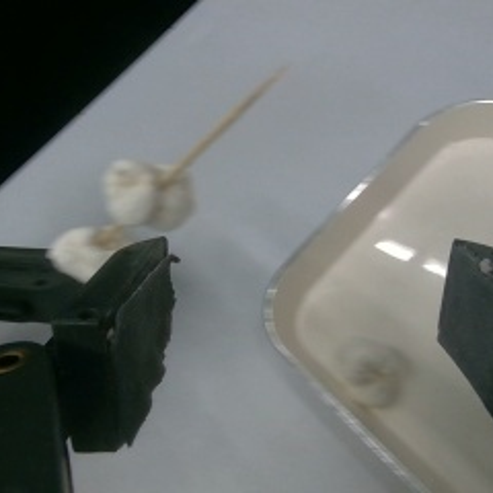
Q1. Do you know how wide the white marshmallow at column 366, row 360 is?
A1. It measures about 2.5 cm.

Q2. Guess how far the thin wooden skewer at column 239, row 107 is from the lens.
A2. Somewhere near 30.4 cm.

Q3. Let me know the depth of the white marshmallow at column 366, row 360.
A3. 18.0 cm from the camera.

